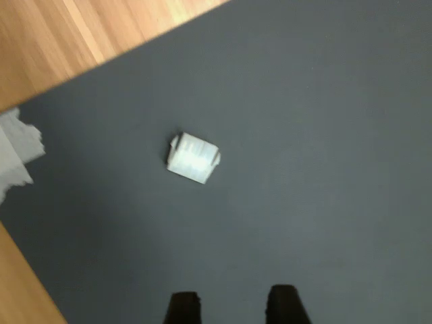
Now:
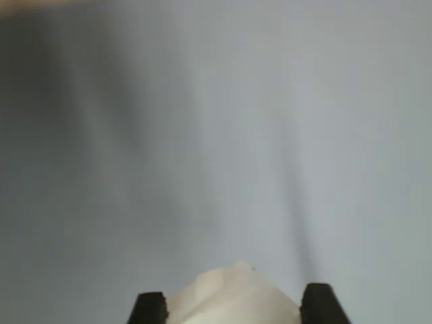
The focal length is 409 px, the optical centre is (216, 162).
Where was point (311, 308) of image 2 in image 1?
on the gripper
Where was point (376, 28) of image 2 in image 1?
[370, 33]
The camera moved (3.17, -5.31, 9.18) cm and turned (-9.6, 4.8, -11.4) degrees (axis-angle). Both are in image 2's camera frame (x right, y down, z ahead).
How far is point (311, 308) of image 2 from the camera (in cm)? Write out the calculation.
Same point in image 1: it moves with the camera, so can't triangulate
Depth ≈ 9.8 cm
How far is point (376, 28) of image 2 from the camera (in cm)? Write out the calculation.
Same point in image 1: (370, 33)
Lens distortion: small
With the camera's turn undone = (370, 33) rotated by (9.6, -4.8, 11.4) degrees = (370, -10)
Shift in y = -10 - 28 = -38 px
Pixels from centre = -10 - 162 = -172 px
Depth = (focal length · move down - pixels from centre · move ahead) / shift = (409 · (-5.31) - (-172) · 9.18) / (-38) = (-2171.79 - (-1578.96)) / (-38) = -592.83 / (-38) = 15.6 cm
